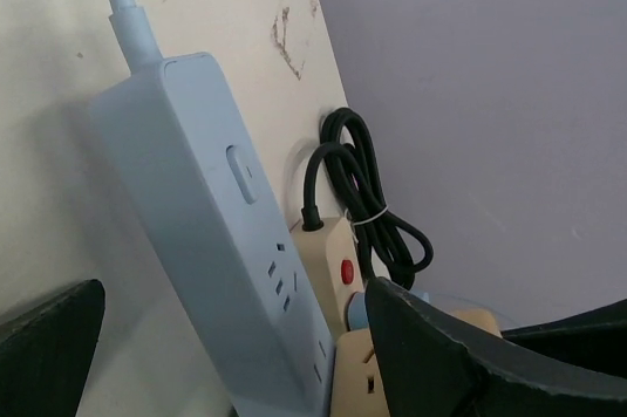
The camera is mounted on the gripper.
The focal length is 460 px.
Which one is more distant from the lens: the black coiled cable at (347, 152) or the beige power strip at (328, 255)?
the black coiled cable

